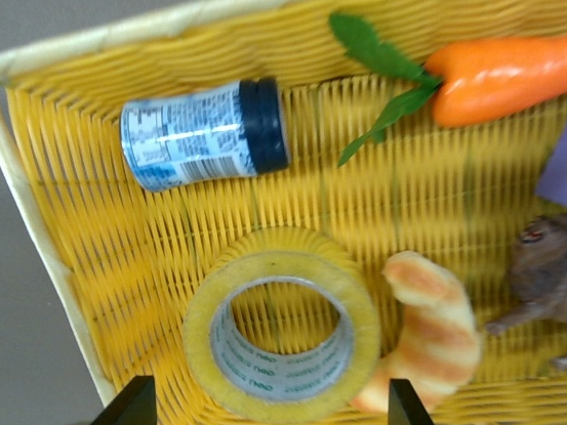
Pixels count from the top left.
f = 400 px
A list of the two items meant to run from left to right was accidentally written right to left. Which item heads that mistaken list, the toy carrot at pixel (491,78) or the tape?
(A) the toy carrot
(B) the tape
A
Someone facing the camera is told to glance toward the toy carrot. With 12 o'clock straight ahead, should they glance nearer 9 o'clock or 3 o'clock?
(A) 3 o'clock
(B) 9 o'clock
B
